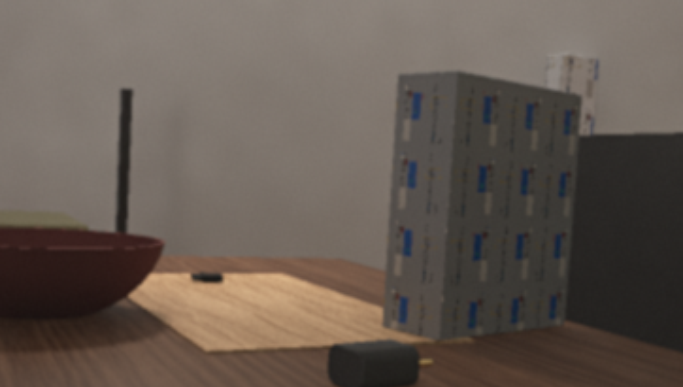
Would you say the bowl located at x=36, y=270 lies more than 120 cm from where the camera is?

no

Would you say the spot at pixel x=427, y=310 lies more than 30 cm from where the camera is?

yes

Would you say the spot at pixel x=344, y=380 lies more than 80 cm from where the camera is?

no

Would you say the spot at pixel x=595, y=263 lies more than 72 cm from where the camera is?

yes

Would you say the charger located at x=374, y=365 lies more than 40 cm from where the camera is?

yes

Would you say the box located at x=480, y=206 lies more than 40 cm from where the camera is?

yes

